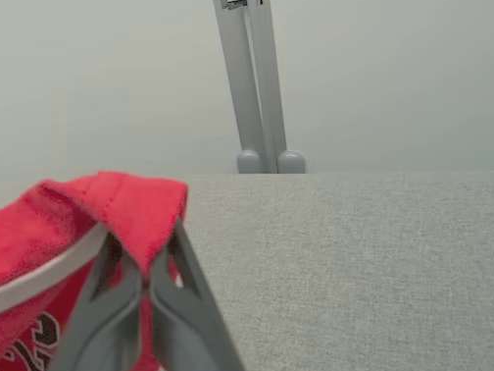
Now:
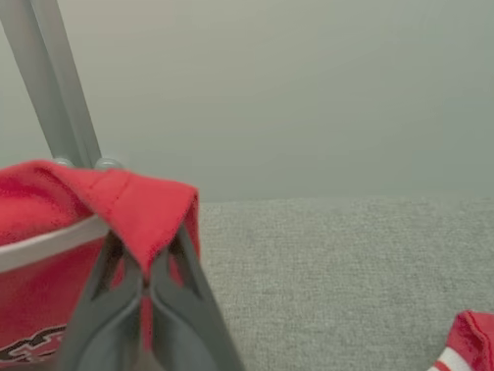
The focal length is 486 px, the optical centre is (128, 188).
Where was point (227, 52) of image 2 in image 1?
[417, 65]
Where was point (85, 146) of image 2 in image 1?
[273, 142]
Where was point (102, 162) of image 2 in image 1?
[286, 154]
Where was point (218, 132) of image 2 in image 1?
[399, 134]
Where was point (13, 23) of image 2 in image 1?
[230, 39]
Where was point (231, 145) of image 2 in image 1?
[411, 146]
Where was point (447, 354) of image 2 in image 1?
out of view
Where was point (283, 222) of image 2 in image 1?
[490, 178]
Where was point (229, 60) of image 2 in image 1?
[418, 71]
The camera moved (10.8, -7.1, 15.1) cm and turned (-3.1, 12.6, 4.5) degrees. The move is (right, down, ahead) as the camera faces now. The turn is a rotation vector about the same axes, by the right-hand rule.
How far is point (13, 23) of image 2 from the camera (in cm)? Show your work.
In image 1: (230, 39)
Lens distortion: small
Corrected for the turn = (230, 39) rotated by (3.1, -12.6, -4.5) degrees = (110, 9)
Shift in x = 110 − 13 = 97 px
Pixels from centre = 110 − 128 = -18 px
Depth = (focal length × move right − pixels from centre × move ahead) ÷ shift = (486 × 10.8 − (-18) × 15.1) ÷ 97 = (5248.8 − (-271.8)) ÷ 97 = 5520.6 ÷ 97 = 56.9 cm
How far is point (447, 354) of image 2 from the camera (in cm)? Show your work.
In image 1: out of view, so can't triangulate
Depth by eye ≈ 18.3 cm
